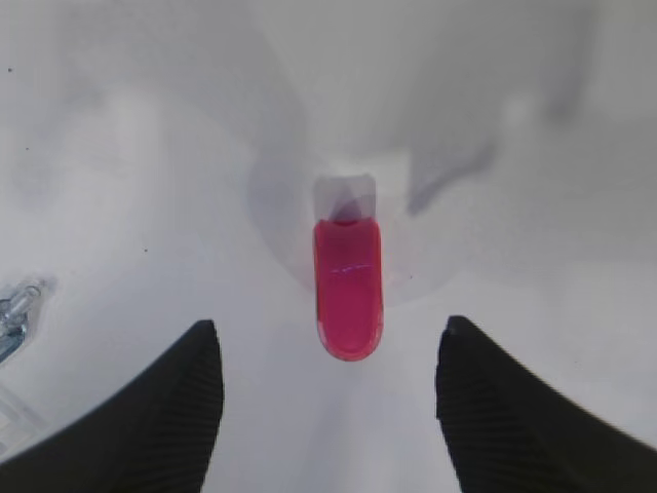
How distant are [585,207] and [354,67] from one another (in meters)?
0.088

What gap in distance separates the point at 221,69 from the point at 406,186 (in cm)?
6.8

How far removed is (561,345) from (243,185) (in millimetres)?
126

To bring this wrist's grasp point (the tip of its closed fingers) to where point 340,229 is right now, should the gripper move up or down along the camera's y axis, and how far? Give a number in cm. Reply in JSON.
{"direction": "up", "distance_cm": 2.5}

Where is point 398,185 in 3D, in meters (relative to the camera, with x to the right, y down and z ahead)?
(0.022, -0.013, 0.164)

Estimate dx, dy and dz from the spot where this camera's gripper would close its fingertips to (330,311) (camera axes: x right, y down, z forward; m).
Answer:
(0.001, -0.001, 0.021)

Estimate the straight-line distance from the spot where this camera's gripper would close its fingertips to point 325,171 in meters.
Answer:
0.060

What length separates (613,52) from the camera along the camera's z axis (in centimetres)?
15.1

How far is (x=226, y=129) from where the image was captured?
15.8cm

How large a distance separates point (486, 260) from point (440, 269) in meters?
0.015

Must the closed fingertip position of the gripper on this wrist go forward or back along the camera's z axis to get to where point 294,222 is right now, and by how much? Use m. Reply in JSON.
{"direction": "forward", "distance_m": 0.047}

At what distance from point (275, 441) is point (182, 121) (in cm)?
12.5

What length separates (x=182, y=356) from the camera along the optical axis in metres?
0.098

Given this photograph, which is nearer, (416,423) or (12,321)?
(12,321)

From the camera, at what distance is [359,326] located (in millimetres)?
143

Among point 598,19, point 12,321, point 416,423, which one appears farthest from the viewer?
point 416,423

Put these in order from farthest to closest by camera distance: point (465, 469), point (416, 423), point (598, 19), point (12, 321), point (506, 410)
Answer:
point (416, 423) > point (12, 321) > point (598, 19) > point (465, 469) > point (506, 410)

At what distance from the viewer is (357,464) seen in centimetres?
20.1

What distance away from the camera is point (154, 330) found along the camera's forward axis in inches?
7.15

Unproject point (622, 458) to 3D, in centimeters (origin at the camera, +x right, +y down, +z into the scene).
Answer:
(3.8, 3.0, 6.5)

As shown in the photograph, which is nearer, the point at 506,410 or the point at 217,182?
the point at 506,410

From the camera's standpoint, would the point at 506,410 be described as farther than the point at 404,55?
No

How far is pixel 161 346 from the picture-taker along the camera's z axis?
7.24 inches

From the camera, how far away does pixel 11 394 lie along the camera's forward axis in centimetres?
19.1

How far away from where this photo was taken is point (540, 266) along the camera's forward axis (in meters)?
0.173

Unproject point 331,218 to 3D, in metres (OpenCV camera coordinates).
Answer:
(0.000, -0.003, 0.168)

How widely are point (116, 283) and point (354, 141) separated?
0.096 metres
